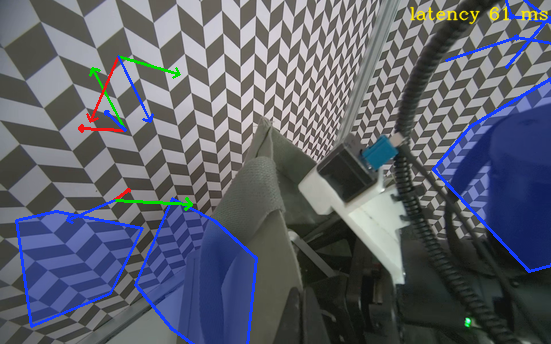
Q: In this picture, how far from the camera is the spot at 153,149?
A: 24.7 centimetres
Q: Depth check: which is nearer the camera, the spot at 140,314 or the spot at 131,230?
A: The spot at 131,230
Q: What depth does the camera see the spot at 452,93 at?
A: 46.5 centimetres
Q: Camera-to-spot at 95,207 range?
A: 23.1 centimetres
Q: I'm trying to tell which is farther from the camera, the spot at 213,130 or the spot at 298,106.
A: The spot at 298,106
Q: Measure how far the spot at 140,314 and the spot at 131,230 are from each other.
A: 17.5 centimetres
